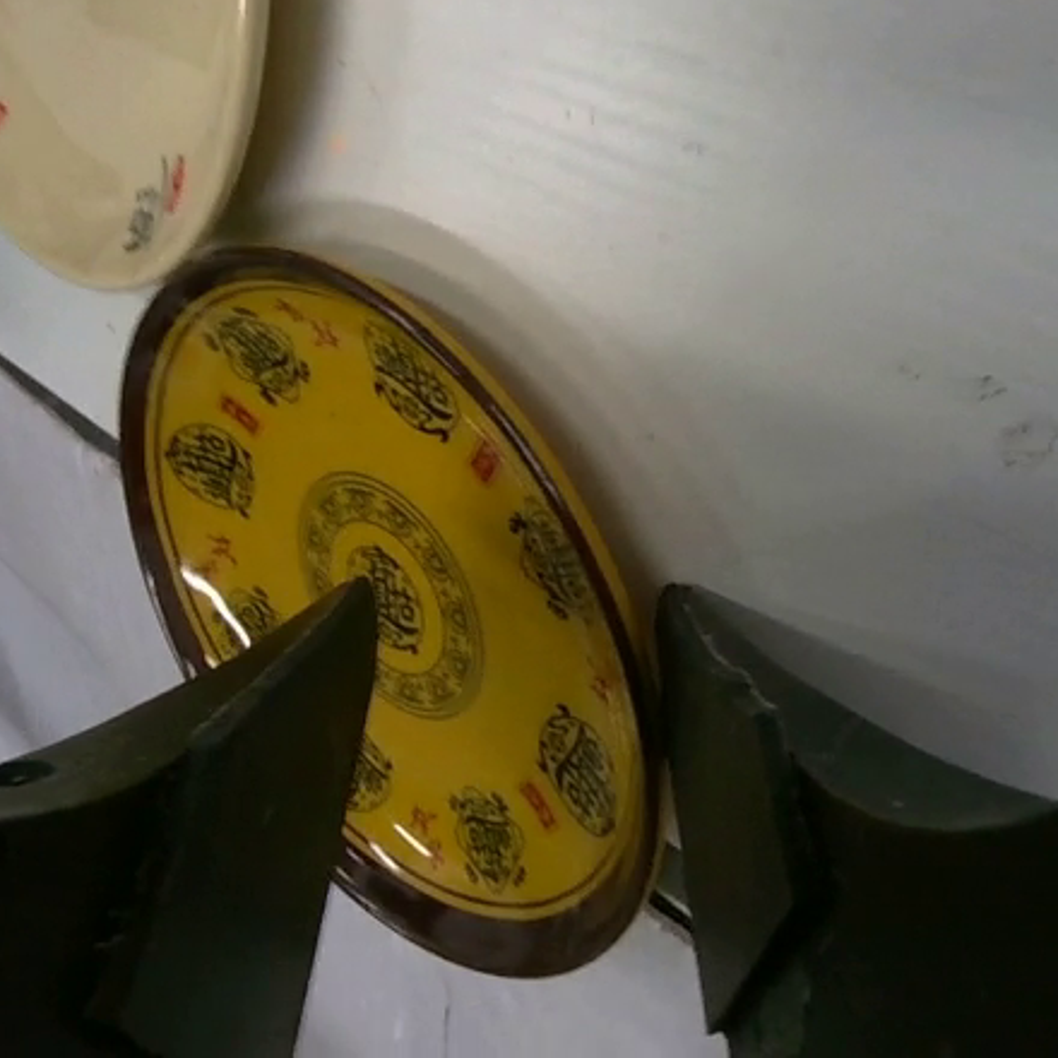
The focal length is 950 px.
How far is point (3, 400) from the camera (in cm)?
29.3
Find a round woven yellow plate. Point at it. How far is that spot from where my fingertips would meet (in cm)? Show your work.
Where the fingertips would meet: pixel (518, 600), depth: about 14.9 cm
Round woven yellow plate: pixel (313, 438), depth: about 18.0 cm
Ahead = object depth - fingertip depth = 18.0 - 14.9 = 3.1 cm
Right of the fingertips: about -4.1 cm
Down from the fingertips: about -2.7 cm
Distance = sqrt(ahead^2 + right^2 + down^2) = sqrt(3.1^2 + (-4.1)^2 + (-2.7)^2) = 5.8 cm
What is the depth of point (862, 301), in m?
0.107
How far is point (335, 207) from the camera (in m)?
0.157
